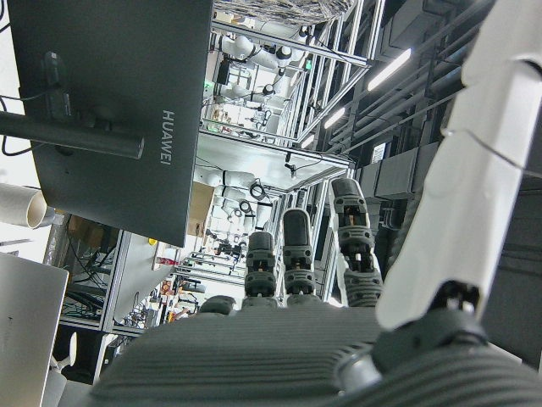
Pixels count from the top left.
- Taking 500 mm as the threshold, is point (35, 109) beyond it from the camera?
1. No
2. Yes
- 2
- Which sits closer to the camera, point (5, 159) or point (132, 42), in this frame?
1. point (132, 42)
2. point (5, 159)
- 1
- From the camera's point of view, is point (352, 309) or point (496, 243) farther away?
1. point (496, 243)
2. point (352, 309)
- 2
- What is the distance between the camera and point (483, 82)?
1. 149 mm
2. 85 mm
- 2
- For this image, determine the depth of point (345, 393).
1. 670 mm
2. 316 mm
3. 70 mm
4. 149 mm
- 3
